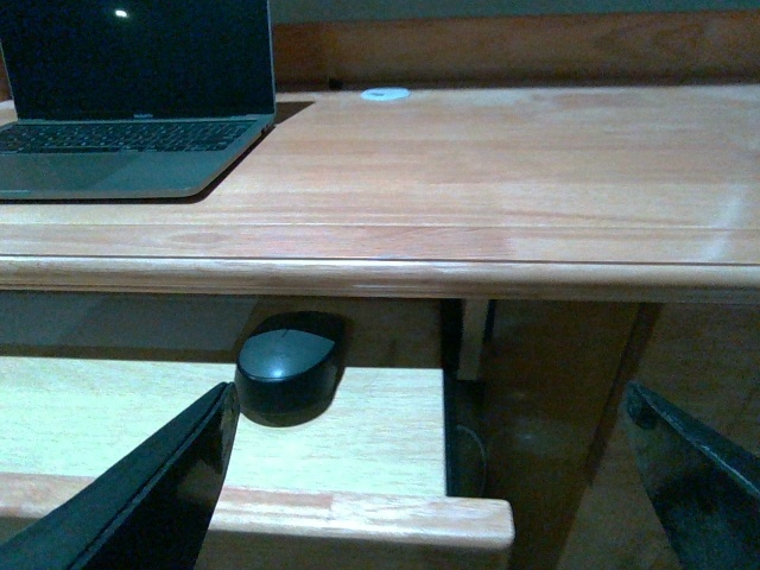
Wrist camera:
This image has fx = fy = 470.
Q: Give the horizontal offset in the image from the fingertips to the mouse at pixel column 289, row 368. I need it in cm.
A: left: 5.9
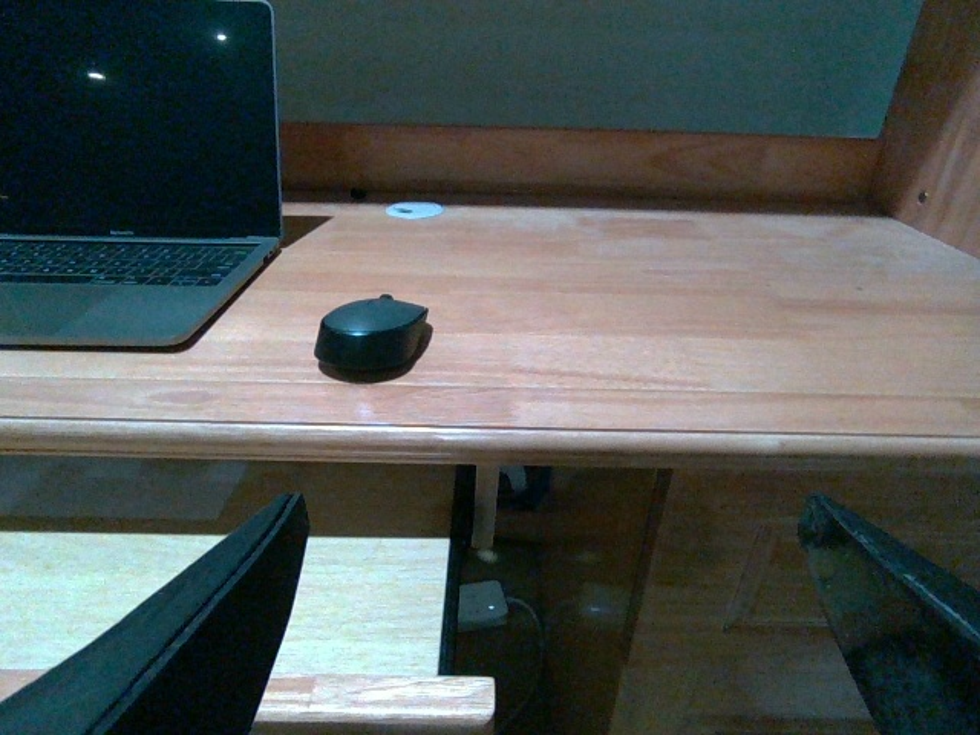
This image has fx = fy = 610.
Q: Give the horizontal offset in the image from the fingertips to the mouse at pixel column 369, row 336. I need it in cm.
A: left: 7.8
